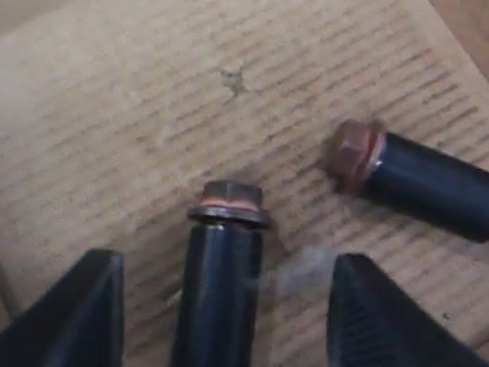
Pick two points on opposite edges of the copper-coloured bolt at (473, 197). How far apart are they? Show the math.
Actual size: about 1.6 cm
Edge pixels: (460, 233), (483, 171)
Apparent size = sqrt((483 - 460)^2 + (233 - 171)^2) = 66 px
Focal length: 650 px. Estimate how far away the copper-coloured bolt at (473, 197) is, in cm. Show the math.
Distance from the camera = focal length * actual size / apparent size = 650 * 1.6 / 66 = 15.8 cm
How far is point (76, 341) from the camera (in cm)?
9.3
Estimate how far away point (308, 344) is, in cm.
15.9
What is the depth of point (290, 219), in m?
0.167
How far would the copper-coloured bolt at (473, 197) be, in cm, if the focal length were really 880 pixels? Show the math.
Distance from the camera = focal length * actual size / apparent size = 880 * 1.6 / 66 = 21.3 cm
